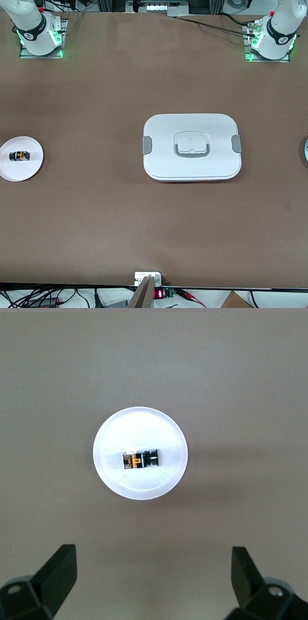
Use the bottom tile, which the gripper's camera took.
**Question:** I need the approach-axis distance from the fingertips to the switch at 141,459.
**Answer:** 34.6 cm

**Question:** In the hand cam, gripper up or down to aim squarely at the switch at 141,459?
**Answer:** Up

**Question:** For alignment with the switch at 141,459, is a rightward move of the end effector required? True or false?
**Answer:** False

